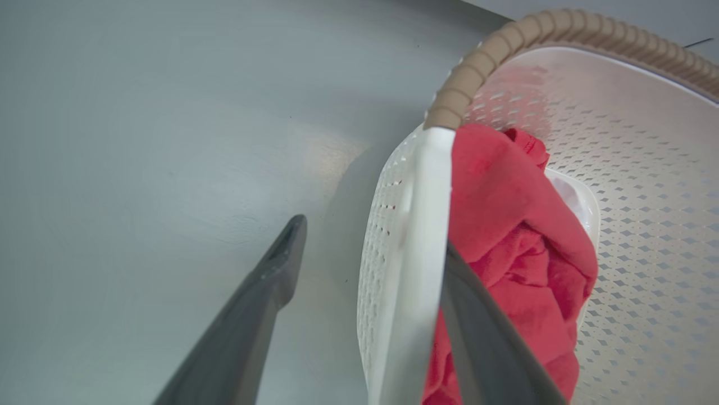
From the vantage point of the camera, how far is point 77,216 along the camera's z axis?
18.7 centimetres

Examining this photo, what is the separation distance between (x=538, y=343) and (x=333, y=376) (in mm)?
169

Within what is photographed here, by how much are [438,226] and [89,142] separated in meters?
0.248

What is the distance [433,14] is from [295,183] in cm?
19.5

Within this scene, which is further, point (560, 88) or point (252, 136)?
point (252, 136)

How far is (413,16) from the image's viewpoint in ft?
0.776

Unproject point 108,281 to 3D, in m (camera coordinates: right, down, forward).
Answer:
(-0.189, 0.049, 0.196)

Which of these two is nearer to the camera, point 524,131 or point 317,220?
point 524,131

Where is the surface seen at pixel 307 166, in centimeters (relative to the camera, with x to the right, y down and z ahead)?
(-4.4, -4.0, 22.5)

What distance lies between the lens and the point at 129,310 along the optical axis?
201 millimetres

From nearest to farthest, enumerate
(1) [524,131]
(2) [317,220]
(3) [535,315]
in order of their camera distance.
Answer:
(3) [535,315], (1) [524,131], (2) [317,220]

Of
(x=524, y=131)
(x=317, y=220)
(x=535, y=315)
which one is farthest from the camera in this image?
(x=317, y=220)

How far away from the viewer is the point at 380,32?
231 mm

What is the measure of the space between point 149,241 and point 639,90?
31.2 cm

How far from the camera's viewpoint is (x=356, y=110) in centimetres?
23.1

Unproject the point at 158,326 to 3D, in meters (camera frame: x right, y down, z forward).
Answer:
(-0.159, 0.086, 0.207)

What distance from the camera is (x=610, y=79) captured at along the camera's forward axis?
11.9cm

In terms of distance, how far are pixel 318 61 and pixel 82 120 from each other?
0.176 metres

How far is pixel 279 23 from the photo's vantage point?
0.211m

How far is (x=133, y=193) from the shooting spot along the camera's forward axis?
19.6 cm

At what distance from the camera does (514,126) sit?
172 mm

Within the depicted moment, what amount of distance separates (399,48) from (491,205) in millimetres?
192

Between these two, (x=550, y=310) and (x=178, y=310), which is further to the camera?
(x=178, y=310)
